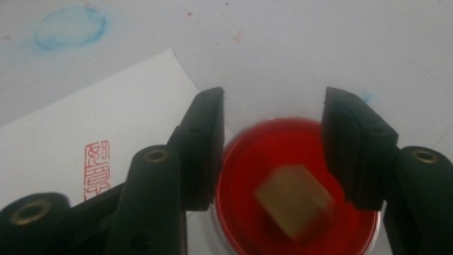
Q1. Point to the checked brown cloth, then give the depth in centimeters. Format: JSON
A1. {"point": null, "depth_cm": null}

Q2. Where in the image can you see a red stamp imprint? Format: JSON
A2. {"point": [97, 170]}

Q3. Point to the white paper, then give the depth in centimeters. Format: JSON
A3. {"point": [78, 134], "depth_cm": 16}

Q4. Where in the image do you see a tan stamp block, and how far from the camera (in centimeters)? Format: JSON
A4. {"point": [295, 200], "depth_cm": 12}

